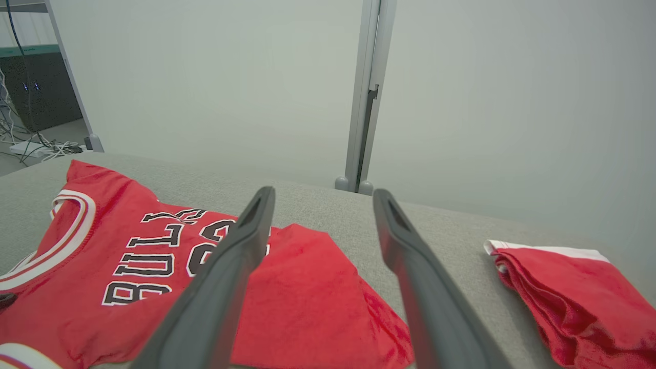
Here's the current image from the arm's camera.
How far is the jersey at (x=154, y=266) from where the picture was taken?
Answer:
Roughly 24.5 centimeters
From where the camera sits, does the spot at pixel (x=297, y=343) lie nearer than the spot at pixel (x=409, y=118)?
Answer:
Yes
The spot at pixel (x=188, y=316) is less than 7.2 centimeters from camera, true?
Answer:
Yes
Given the spot at pixel (x=320, y=185) and the spot at pixel (x=596, y=97), return the one farther from the camera.
Answer:
The spot at pixel (x=320, y=185)
distance camera the spot at pixel (x=110, y=14)
Answer:
Roughly 68.9 centimeters
What's the camera depth reading for the spot at pixel (x=74, y=235)?
Answer:
Roughly 26.0 centimeters
How far is the spot at pixel (x=188, y=316) from the spot at pixel (x=320, y=185)?
Answer:
Roughly 69.8 centimeters
